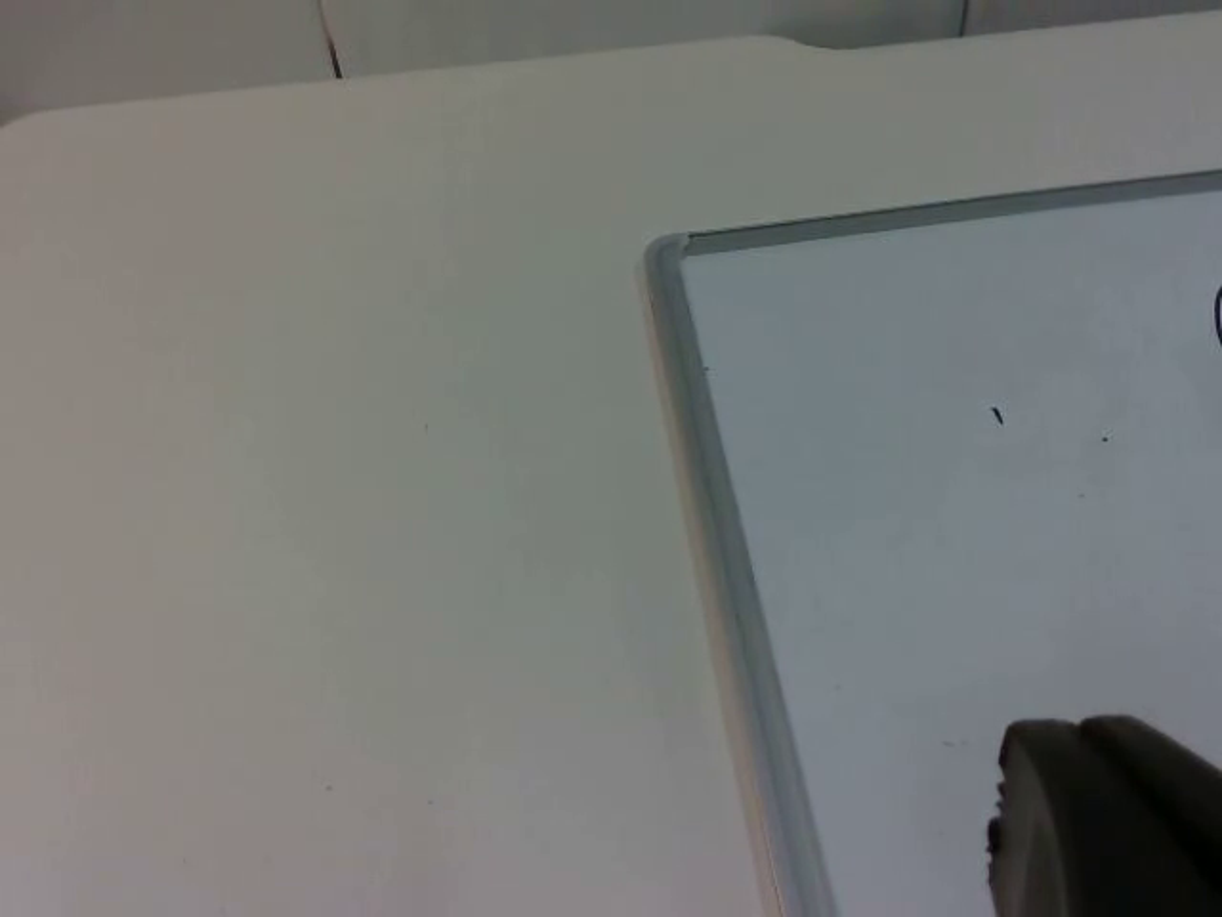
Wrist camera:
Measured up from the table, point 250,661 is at 0.0 inches.
